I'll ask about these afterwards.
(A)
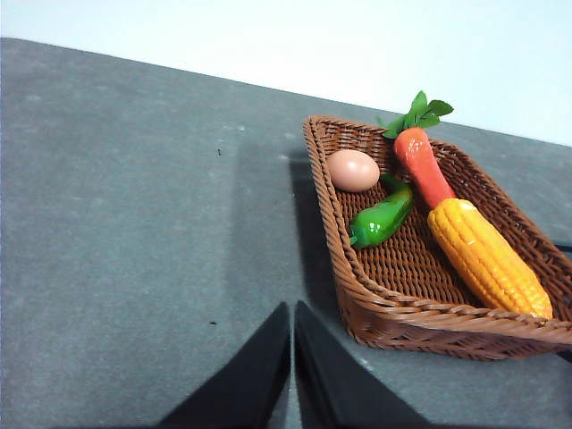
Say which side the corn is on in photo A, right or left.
right
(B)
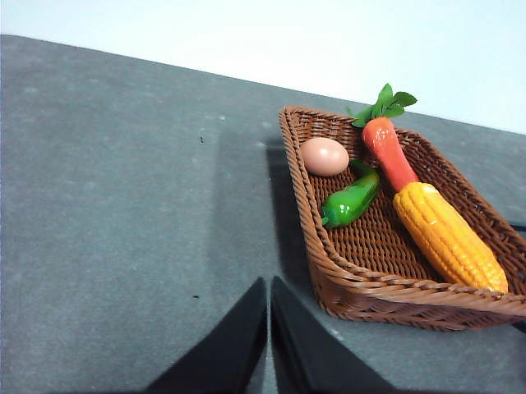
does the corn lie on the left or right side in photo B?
right
